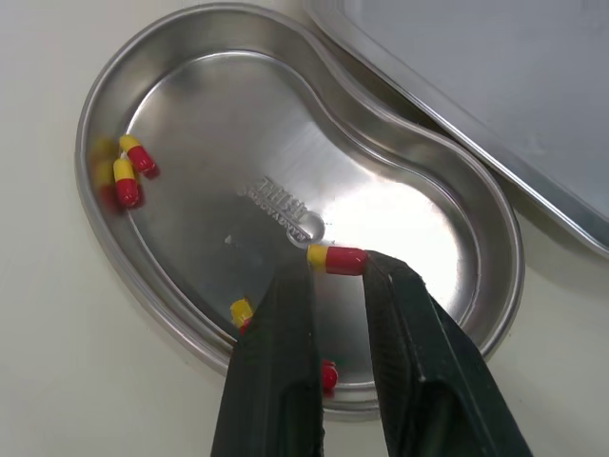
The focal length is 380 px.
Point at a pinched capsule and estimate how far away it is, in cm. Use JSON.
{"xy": [143, 162], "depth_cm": 15.4}
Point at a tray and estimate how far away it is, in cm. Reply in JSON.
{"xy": [280, 157], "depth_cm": 16.1}
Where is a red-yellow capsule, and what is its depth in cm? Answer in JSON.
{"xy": [328, 259], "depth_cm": 10.6}
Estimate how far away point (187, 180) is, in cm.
15.8
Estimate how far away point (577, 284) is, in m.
0.147
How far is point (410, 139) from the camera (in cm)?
14.4
